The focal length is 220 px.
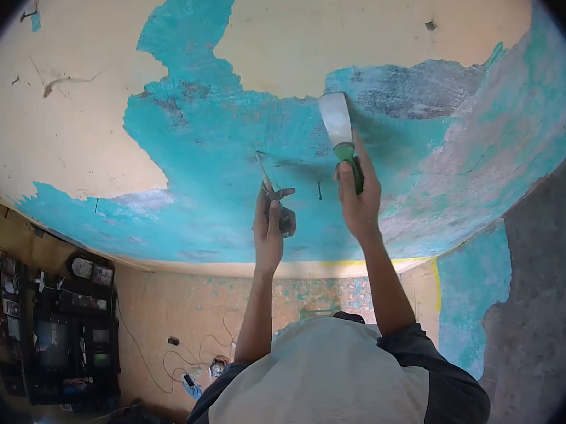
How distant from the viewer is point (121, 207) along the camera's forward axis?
0.62 metres

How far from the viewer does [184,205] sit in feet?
2.01

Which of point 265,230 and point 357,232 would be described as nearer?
point 357,232

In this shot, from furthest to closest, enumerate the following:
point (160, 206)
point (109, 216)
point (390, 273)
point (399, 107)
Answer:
point (109, 216), point (160, 206), point (390, 273), point (399, 107)

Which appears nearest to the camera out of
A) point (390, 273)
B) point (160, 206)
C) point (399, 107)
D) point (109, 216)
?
point (399, 107)

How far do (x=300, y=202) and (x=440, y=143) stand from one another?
0.38 meters

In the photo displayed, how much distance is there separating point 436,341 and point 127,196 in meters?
1.98

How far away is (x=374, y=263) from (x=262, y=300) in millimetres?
218

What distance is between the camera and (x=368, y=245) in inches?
13.37

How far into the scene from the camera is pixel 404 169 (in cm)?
42.8

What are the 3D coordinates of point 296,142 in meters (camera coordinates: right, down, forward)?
(0.023, -0.125, 0.377)

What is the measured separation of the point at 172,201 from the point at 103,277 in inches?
102.40

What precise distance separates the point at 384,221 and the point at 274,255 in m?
0.51

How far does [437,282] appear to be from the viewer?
121.9 centimetres

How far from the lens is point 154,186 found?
514 mm

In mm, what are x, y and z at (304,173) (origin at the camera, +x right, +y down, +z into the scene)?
(46, -84, 467)

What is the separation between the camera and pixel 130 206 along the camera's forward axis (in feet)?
2.05

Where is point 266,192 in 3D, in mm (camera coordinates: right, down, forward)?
(-31, -36, 403)

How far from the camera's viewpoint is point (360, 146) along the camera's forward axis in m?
0.30

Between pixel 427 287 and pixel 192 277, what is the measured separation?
2.26m

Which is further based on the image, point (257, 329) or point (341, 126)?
point (257, 329)

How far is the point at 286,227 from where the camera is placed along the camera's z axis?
1.367ft
